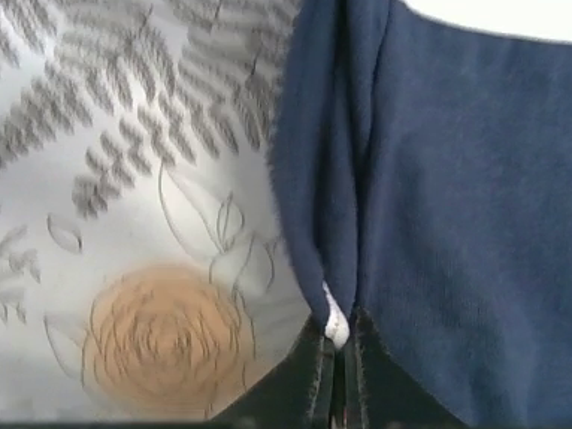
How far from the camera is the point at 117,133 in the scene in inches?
5.47

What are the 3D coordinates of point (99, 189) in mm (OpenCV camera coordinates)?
(-42, -6, 140)

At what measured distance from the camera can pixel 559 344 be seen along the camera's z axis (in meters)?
0.151

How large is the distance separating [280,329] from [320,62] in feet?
0.218

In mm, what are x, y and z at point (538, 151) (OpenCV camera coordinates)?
(65, -16, 147)

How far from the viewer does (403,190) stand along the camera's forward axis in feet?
0.465

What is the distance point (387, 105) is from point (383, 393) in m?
0.074

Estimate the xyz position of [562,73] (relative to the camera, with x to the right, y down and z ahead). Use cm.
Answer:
(7.1, -3.6, 14.6)

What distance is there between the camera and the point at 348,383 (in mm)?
95

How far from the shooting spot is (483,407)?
0.149 meters

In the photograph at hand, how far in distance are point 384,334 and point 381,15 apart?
77 millimetres

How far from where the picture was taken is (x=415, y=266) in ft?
0.472

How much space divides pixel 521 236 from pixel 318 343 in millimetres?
67

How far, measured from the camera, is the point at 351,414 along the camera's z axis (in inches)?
3.23

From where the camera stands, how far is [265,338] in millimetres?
150

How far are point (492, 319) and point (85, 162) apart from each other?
106 millimetres

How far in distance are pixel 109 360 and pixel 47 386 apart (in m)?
0.016

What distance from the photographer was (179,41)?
0.452 ft
